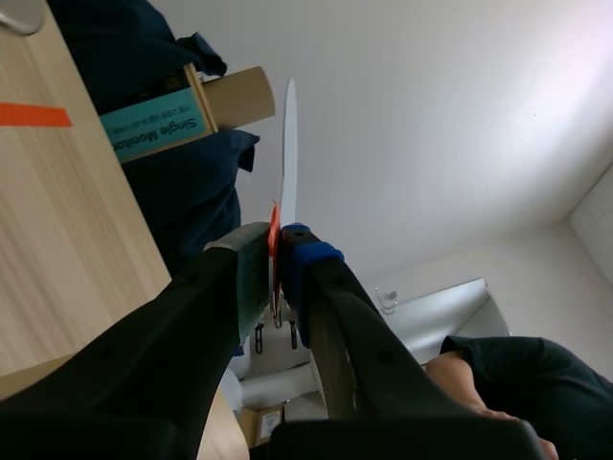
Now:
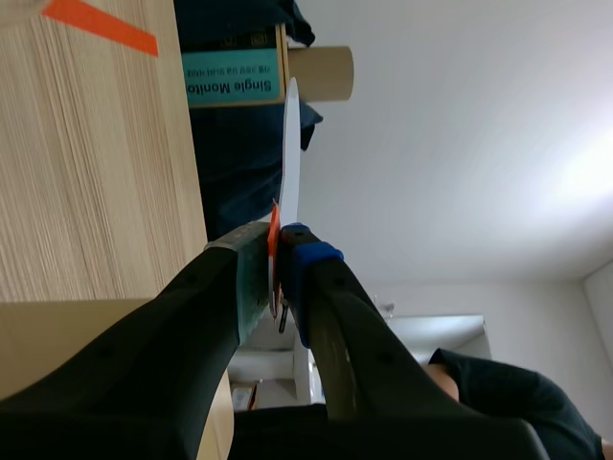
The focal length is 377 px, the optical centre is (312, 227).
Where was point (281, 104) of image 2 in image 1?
[209, 136]
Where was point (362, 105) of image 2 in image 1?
[305, 112]
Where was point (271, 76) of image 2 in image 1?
[193, 113]
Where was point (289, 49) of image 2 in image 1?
[204, 83]
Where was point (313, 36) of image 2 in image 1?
[225, 65]
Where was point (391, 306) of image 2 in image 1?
[393, 294]
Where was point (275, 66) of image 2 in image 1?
[194, 103]
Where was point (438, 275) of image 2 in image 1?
[430, 252]
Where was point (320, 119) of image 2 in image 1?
[257, 139]
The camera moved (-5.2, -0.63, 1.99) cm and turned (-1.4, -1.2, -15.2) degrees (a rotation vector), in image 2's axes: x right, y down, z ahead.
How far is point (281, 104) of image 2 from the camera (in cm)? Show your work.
In image 1: (209, 136)
Lens distortion: small
Without the rotation = (209, 136) rotated by (1.4, 1.2, 15.2) degrees = (245, 104)
Shift in x = 245 − 281 = -36 px
Pixels from centre = 245 − 312 = -67 px
Depth = (focal length × move right − pixels from centre × move ahead) / shift = (377 × (-5.2) − (-67) × 1.99) / (-36) = (-1960.4 − (-133.33)) / (-36) = -1827.07 / (-36) = 50.8 cm
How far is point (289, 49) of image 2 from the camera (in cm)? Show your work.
In image 1: (204, 83)
Lens distortion: small
Without the rotation = (204, 83) rotated by (1.4, 1.2, 15.2) degrees = (254, 51)
Shift in x = 254 − 289 = -35 px
Pixels from centre = 254 − 312 = -58 px
Depth = (focal length × move right − pixels from centre × move ahead) / shift = (377 × (-5.2) − (-58) × 1.99) / (-35) = (-1960.4 − (-115.42)) / (-35) = -1844.98 / (-35) = 52.7 cm
